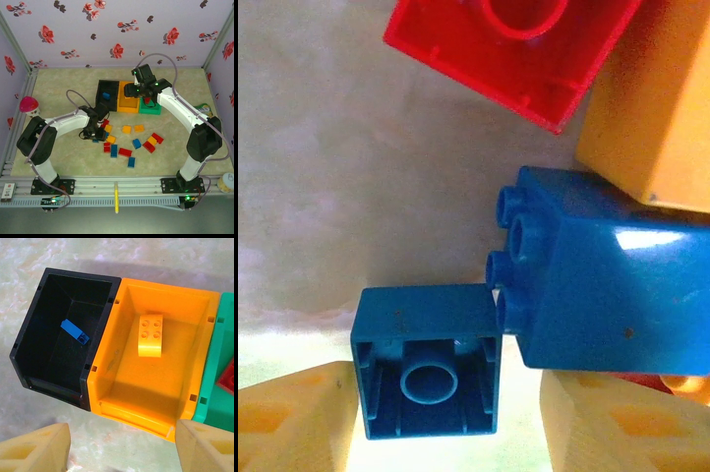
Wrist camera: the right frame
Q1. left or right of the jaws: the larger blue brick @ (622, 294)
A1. Right.

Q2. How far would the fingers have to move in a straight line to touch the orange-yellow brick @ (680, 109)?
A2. About 7.1 centimetres.

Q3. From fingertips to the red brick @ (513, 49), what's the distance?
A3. About 6.9 centimetres.

